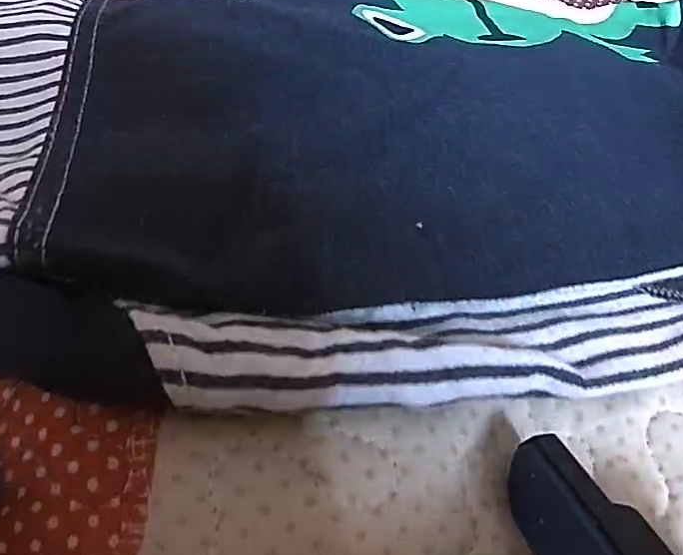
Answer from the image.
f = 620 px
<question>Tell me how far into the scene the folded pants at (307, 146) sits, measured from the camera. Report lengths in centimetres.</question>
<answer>I'd say 13.6 centimetres.</answer>
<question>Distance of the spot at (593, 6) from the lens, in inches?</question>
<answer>Maybe 10.9 inches.</answer>
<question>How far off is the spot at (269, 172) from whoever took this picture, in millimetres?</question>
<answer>Estimated at 126 millimetres.</answer>
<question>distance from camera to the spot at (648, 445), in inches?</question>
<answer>Depth: 4.4 inches.</answer>
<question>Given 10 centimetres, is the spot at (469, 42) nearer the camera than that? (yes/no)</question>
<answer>no</answer>
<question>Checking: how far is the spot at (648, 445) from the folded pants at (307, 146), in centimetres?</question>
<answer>Around 9.9 centimetres, point to point.</answer>
